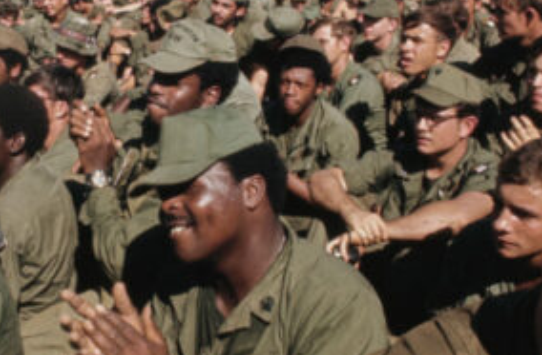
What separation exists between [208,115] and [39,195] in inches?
55.9

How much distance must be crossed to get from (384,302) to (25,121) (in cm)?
261

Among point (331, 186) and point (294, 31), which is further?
point (294, 31)

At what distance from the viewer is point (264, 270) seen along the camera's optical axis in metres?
2.80

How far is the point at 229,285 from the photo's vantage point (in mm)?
2864

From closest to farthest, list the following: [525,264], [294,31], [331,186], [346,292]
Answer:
[346,292] < [525,264] < [331,186] < [294,31]

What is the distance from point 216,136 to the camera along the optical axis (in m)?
2.76

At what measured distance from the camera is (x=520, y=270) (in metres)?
3.50

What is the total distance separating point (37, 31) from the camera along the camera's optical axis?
9.18 metres

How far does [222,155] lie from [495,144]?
2.73 meters

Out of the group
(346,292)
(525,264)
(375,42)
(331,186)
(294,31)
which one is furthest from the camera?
(375,42)

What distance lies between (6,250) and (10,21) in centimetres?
674

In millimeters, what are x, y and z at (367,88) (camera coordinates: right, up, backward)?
(780, 751, -5960)

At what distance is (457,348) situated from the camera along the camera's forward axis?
231 centimetres

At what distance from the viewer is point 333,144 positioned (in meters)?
4.99

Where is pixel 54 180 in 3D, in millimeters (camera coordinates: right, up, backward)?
(-1291, -19, -3927)

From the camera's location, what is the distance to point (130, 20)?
1171cm

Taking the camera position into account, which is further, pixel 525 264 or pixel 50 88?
pixel 50 88

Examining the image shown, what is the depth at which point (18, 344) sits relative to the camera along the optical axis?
306 centimetres

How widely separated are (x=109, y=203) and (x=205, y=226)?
1.58 meters

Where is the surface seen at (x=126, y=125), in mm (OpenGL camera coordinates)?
(-1266, 461, -5864)

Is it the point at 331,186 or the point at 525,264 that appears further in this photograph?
the point at 331,186

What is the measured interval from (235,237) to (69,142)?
2258 mm
